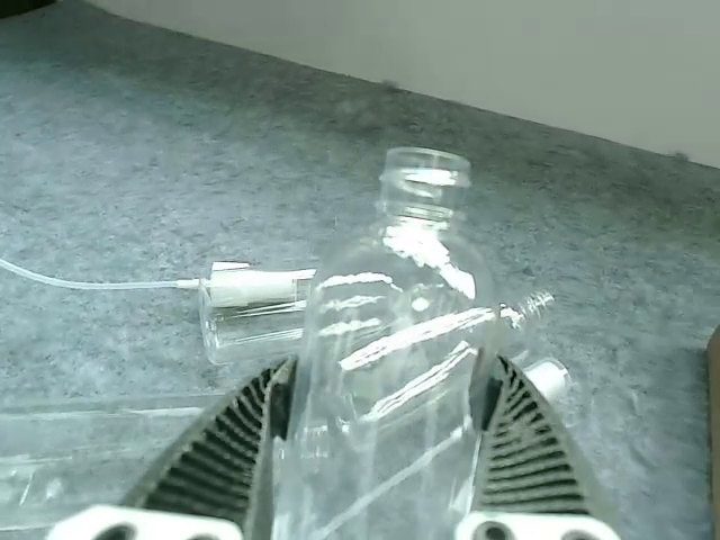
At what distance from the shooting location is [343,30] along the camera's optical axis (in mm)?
460

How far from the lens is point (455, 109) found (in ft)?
1.43

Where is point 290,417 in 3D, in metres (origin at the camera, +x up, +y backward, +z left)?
(-0.033, -0.116, 0.019)

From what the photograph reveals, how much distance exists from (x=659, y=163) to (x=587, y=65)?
90 millimetres

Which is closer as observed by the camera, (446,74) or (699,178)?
(699,178)

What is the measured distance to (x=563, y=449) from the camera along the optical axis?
9.1cm

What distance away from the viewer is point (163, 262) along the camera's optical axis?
28.1cm

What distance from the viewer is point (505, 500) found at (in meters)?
0.09

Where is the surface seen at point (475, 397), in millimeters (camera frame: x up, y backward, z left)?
(-29, -118, -24)

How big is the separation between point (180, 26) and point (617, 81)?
0.44 metres

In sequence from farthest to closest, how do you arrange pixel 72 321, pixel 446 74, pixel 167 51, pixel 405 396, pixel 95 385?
pixel 167 51 > pixel 446 74 > pixel 72 321 > pixel 95 385 > pixel 405 396

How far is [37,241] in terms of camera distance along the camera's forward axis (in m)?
0.29

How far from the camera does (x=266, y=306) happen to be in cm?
25.9

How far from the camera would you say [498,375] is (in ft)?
0.39

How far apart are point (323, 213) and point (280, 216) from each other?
2.7cm

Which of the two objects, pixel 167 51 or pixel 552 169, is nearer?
pixel 552 169

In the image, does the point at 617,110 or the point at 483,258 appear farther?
the point at 617,110

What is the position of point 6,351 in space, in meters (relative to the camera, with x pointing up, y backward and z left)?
(-0.037, -0.233, 0.168)

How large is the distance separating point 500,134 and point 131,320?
11.77 inches

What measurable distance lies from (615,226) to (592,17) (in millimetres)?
159

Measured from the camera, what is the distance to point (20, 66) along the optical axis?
0.47m

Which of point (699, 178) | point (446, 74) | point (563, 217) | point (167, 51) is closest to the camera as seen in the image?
point (563, 217)

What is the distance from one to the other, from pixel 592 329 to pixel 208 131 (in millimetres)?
306
